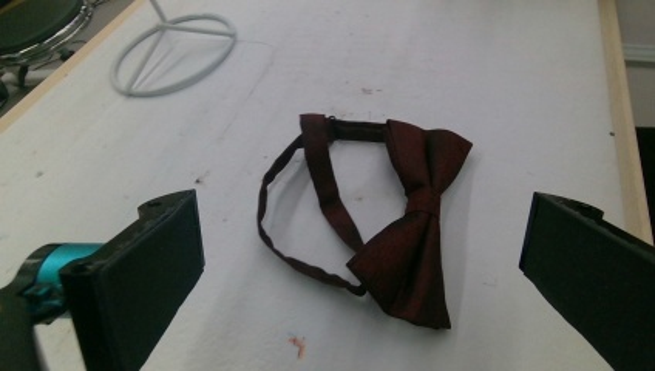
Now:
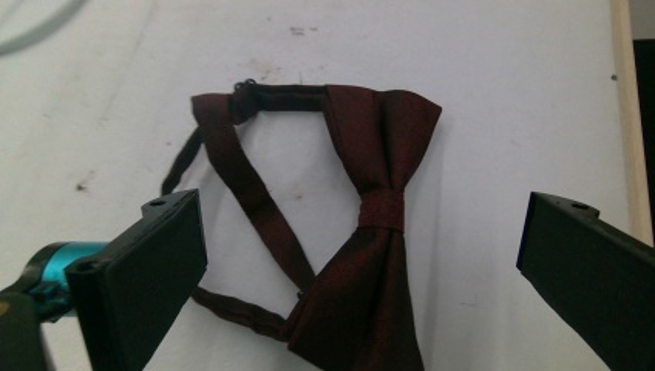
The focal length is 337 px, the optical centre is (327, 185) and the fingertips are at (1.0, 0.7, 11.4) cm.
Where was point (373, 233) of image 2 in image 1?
[416, 215]
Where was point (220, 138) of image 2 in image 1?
[315, 142]
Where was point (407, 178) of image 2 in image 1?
[444, 184]
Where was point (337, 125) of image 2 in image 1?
[394, 145]
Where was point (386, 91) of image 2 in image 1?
[431, 130]
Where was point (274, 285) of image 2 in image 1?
[335, 256]
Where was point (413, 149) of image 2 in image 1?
[449, 165]
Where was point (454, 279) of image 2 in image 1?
[479, 265]
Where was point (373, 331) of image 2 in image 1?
[412, 283]
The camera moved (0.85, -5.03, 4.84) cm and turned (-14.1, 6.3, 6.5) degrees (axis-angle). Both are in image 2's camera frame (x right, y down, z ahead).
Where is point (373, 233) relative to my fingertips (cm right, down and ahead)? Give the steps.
Match in image 1: (416, 215)
Lens distortion: small
Without the rotation = (416, 215) rotated by (14.1, -6.3, -6.5) degrees = (376, 124)
Shift in y = 124 - 233 = -109 px
Pixels from centre = 124 - 185 = -61 px
Depth = (focal length * move down - pixels from centre * move ahead) / shift = (337 * (-5.03) - (-61) * 4.84) / (-109) = (-1695.11 - (-295.24)) / (-109) = -1399.87 / (-109) = 12.8 cm
Right of the camera = (x - centre x) * depth / focal length = (373 - 327) * 12.8 / 337 = 1.7 cm
Down from the camera = (y - centre y) * depth / focal length = (233 - 185) * 12.8 / 337 = 1.8 cm
From the fingertips = (right, down, depth) - fingertips = (1.7, 1.8, 12.8) - (1.0, 0.7, 11.4) = (0.7, 1.1, 1.4) cm
Is that point where the fingertips would close? maybe
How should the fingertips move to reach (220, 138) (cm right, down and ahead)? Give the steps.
Match in image 1: (315, 142)
Lens distortion: small
Without the rotation = (315, 142) rotated by (14.1, -6.3, -6.5) degrees = (265, 56)
Shift in y = 56 - 138 = -82 px
Pixels from centre = 56 - 185 = -129 px
Depth = (focal length * move down - pixels from centre * move ahead) / shift = (337 * (-5.03) - (-129) * 4.84) / (-82) = (-1695.11 - (-624.36)) / (-82) = -1070.75 / (-82) = 13.1 cm
Right of the camera = (x - centre x) * depth / focal length = (220 - 327) * 13.1 / 337 = -4.2 cm
Down from the camera = (y - centre y) * depth / focal length = (138 - 185) * 13.1 / 337 = -1.8 cm
From the fingertips = (right, down, depth) - fingertips = (-4.2, -1.8, 13.1) - (1.0, 0.7, 11.4) = (-5.2, -2.5, 1.7) cm
Is that point where the fingertips would close? no
